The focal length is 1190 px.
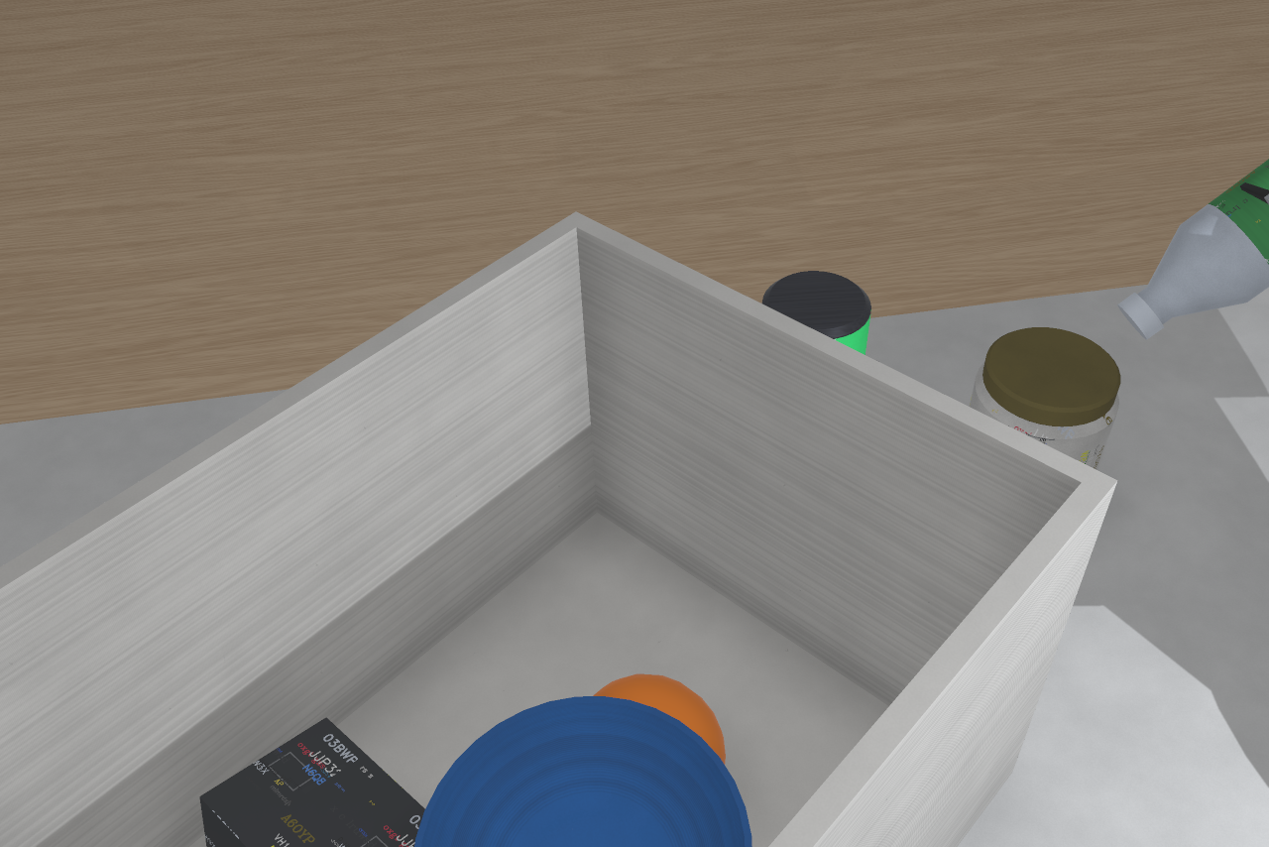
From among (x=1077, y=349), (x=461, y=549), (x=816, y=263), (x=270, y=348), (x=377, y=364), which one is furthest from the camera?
(x=816, y=263)

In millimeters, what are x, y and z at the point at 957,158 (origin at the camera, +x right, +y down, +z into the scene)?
(727, -597, 2685)

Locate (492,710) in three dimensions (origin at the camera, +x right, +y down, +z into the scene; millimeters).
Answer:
(-78, 158, 657)

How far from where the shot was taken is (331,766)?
55.8 cm

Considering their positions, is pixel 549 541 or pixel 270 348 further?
pixel 270 348

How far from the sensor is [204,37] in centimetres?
324.1

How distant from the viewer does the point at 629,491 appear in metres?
0.721

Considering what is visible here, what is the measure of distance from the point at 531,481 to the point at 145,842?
10.62 inches

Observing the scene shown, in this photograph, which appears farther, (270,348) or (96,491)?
(270,348)

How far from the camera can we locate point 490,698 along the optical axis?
0.663 m

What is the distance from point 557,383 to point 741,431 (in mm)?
114

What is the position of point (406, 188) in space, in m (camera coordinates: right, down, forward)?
(-0.507, -0.522, 2.656)

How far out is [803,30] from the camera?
317.1 cm

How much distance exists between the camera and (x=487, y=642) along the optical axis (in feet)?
2.267

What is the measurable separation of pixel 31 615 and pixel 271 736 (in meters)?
0.178

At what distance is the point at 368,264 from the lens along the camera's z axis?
8.041 ft

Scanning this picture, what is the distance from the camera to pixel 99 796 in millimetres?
539

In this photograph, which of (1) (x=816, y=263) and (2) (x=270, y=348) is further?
(1) (x=816, y=263)

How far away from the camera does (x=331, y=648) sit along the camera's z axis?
618 mm

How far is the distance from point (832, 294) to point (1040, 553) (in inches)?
12.15

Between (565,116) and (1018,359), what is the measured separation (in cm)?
230.1

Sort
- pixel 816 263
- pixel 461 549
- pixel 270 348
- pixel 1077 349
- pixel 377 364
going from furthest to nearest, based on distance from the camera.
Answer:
pixel 816 263, pixel 270 348, pixel 1077 349, pixel 461 549, pixel 377 364

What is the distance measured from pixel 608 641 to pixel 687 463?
116 millimetres
